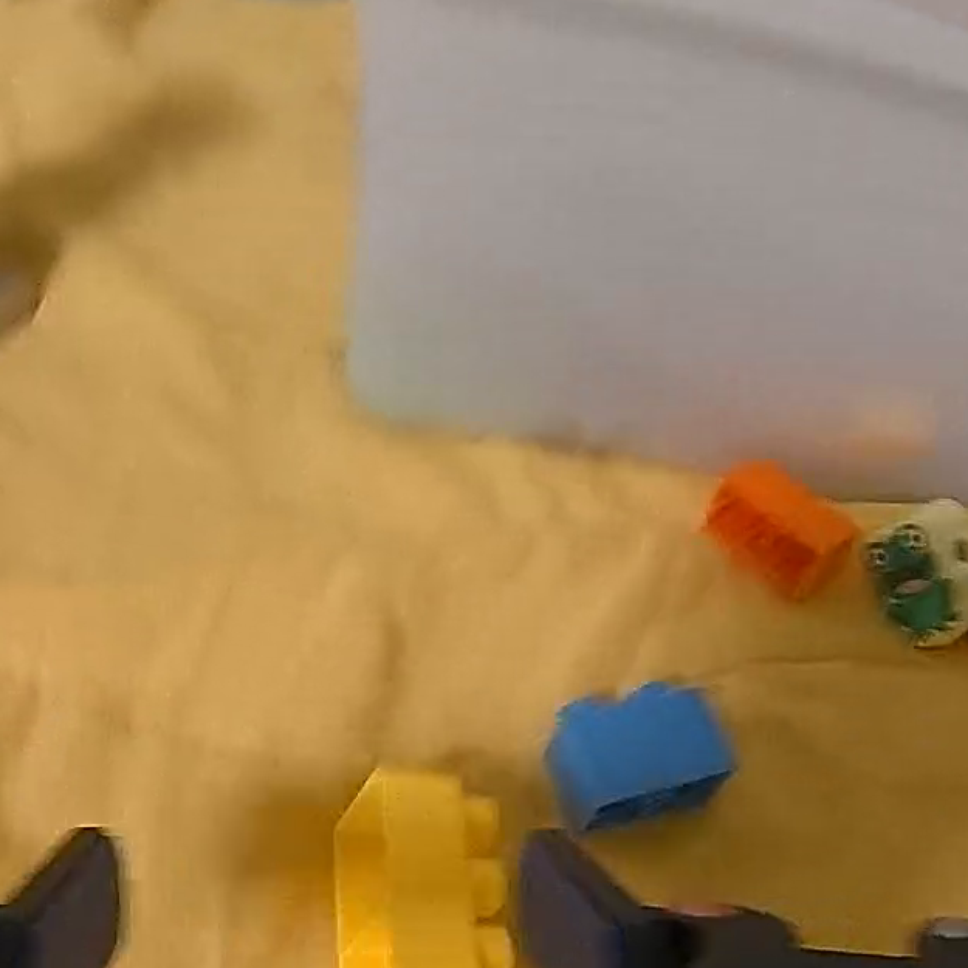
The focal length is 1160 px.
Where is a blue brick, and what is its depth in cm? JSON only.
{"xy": [637, 756], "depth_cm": 20.3}
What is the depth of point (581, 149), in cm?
21.1
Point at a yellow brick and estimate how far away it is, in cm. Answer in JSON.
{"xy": [418, 950], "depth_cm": 16.9}
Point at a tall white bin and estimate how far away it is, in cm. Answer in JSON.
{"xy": [708, 189], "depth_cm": 21.2}
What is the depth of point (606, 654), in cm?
23.1
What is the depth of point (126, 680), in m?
0.217
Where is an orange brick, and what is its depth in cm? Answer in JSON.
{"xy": [776, 525], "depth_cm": 24.6}
